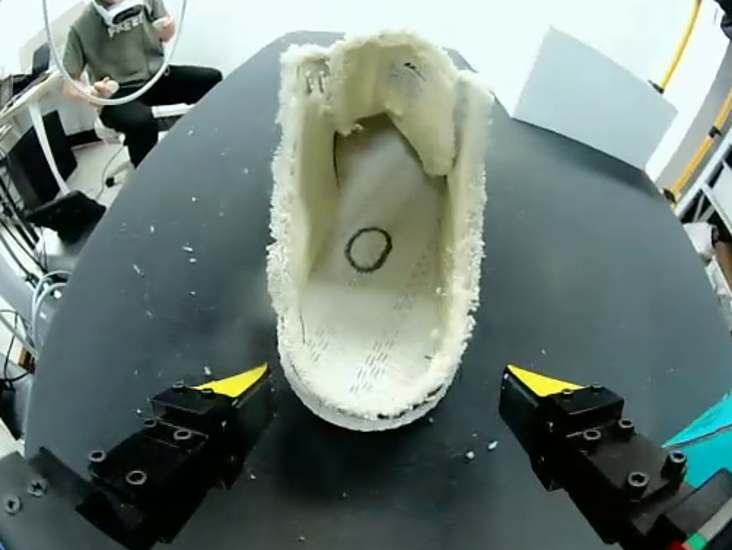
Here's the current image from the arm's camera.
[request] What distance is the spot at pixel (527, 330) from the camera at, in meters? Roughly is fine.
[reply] Roughly 0.16 meters from the viewpoint.
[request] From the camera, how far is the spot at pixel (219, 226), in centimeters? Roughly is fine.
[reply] About 17 centimeters from the camera.
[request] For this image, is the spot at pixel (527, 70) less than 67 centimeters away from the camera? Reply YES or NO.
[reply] YES
